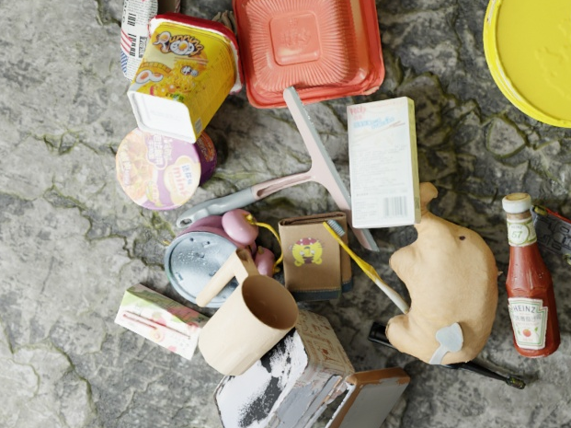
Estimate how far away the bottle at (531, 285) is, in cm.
103.6
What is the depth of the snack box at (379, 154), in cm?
105.2
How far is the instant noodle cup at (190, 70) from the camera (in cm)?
101.9
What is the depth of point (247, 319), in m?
1.006
